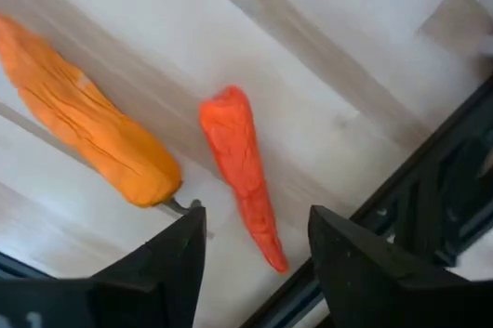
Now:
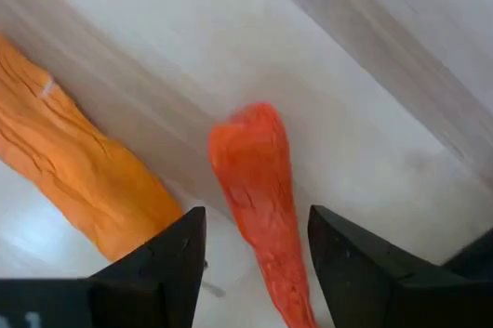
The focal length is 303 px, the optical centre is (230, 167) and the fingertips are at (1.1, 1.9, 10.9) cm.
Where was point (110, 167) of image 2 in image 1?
[130, 136]
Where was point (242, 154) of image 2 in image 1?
[222, 122]
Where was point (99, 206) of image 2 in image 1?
[123, 162]
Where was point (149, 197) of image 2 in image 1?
[158, 156]
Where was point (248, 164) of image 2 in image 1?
[227, 128]
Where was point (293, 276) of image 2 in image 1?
[263, 210]
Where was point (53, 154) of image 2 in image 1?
[89, 127]
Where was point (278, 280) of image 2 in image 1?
[252, 213]
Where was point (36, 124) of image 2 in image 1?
[78, 105]
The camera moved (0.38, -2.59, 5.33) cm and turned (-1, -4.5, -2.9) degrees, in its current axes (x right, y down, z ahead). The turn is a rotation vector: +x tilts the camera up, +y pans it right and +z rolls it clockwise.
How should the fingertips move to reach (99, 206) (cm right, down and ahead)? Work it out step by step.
In image 1: (123, 162)
Lens distortion: small
Corrected for the turn = (123, 162) rotated by (1, 4.5, 2.9) degrees = (150, 152)
Shift in y = 152 - 206 = -54 px
Pixels from centre = 152 - 167 = -15 px
Depth = (focal length * move down - pixels from centre * move ahead) / shift = (303 * (-2.59) - (-15) * 5.33) / (-54) = (-784.77 - (-79.95)) / (-54) = -704.82 / (-54) = 13.1 cm
Right of the camera = (x - centre x) * depth / focal length = (99 - 230) * 13.1 / 303 = -5.7 cm
Down from the camera = (y - centre y) * depth / focal length = (206 - 167) * 13.1 / 303 = 1.7 cm
Offset = (right, down, depth) - fingertips = (-5.7, 1.7, 13.1) - (1.1, 1.9, 10.9) = (-6.8, -0.2, 2.2) cm
Is that point where the fingertips would close? no
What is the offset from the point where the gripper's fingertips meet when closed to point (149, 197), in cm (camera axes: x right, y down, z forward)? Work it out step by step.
In image 1: (158, 156)
Lens distortion: small
Corrected for the turn = (158, 156) rotated by (1, 4.5, 2.9) degrees = (183, 148)
Shift in y = 148 - 197 = -49 px
Pixels from centre = 148 - 167 = -19 px
Depth = (focal length * move down - pixels from centre * move ahead) / shift = (303 * (-2.59) - (-19) * 5.33) / (-49) = (-784.77 - (-101.27)) / (-49) = -683.5 / (-49) = 13.9 cm
Right of the camera = (x - centre x) * depth / focal length = (149 - 230) * 13.9 / 303 = -3.7 cm
Down from the camera = (y - centre y) * depth / focal length = (197 - 167) * 13.9 / 303 = 1.4 cm
Offset = (right, down, depth) - fingertips = (-3.7, 1.4, 13.9) - (1.1, 1.9, 10.9) = (-4.8, -0.5, 3.0) cm
Is that point where the fingertips would close? no
